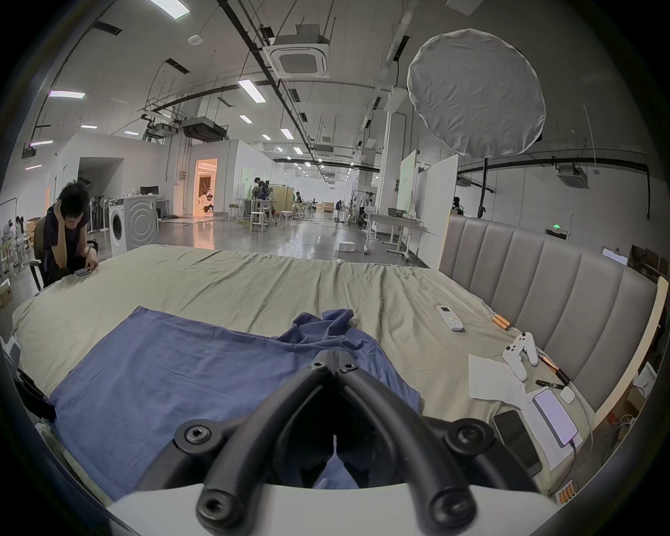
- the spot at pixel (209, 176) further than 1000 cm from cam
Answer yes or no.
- No.
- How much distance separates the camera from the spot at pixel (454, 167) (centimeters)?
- 217.0 cm.
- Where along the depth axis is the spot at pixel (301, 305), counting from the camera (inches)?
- 22.3 in.
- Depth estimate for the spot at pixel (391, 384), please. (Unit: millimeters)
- 312 mm.
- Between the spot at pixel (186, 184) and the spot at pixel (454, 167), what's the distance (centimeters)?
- 820.0 cm.
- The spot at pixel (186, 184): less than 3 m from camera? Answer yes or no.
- No.
